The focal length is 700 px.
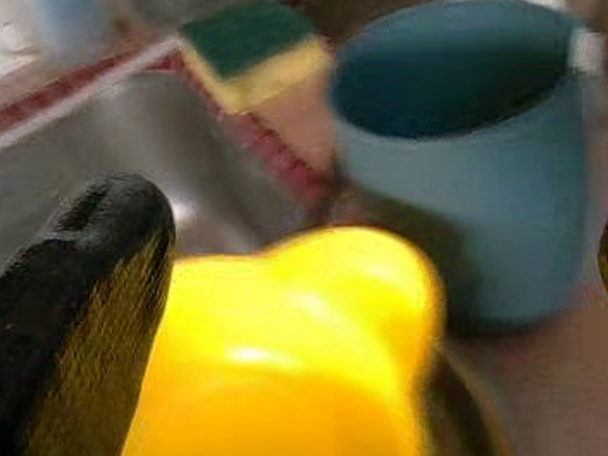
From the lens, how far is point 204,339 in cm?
20.6

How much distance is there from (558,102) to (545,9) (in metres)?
0.041

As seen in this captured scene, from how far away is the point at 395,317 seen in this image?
0.181 m

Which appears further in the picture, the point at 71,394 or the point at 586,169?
the point at 586,169

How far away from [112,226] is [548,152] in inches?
5.64

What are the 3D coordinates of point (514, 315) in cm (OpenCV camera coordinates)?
(7.1, 2.9, 23.4)

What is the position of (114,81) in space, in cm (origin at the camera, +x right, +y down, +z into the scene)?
(-13.9, -10.8, 50.8)

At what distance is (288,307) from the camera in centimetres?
19.8

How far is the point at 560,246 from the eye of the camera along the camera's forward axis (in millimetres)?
221

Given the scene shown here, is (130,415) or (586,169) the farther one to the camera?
(586,169)

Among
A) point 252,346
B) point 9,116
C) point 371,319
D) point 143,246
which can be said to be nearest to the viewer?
point 143,246

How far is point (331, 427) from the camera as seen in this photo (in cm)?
18.8

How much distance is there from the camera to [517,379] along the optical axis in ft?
0.754

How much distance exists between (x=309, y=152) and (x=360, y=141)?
6.58 inches

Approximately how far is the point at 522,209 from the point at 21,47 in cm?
48.0

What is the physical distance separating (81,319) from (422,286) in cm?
12.1

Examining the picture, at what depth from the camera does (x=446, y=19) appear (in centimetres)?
23.7

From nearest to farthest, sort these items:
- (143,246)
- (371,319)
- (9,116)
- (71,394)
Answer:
(71,394)
(143,246)
(371,319)
(9,116)

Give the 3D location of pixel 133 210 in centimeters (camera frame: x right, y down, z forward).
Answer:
(-2.3, -0.3, 9.4)

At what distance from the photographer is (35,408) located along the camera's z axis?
0.207 ft

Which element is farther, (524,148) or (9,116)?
(9,116)

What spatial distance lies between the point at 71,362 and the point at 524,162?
0.496 ft

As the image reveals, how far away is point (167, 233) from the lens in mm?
102
